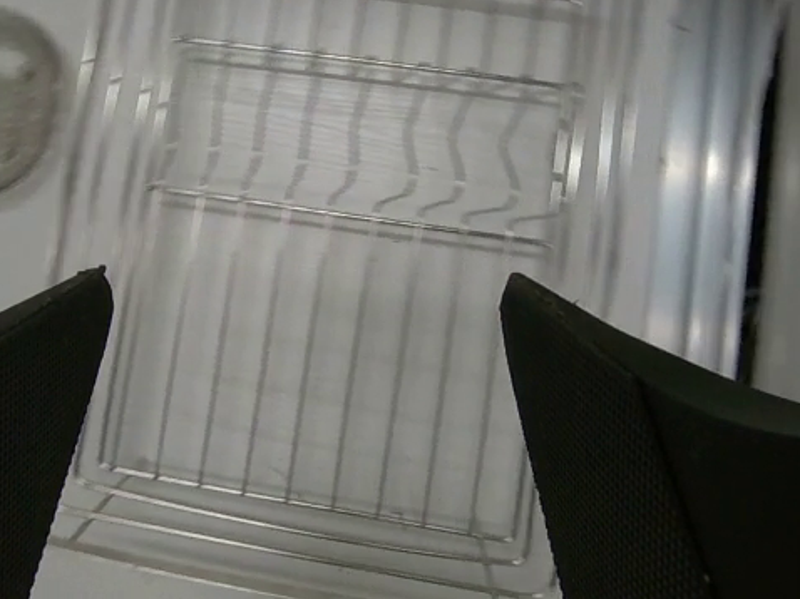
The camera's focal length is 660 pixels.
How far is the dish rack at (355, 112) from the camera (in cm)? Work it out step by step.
Real size ≈ 39.9 cm
Edge pixels: (64, 196), (614, 272)
Size in the image = √((614 − 64)² + (272 − 196)²) = 555 px
Depth = focal length × real size / size in the image = 660 × 39.9 / 555 = 47.4 cm
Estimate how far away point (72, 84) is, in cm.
49.3
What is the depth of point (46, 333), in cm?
11.5
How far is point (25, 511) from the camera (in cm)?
10.8
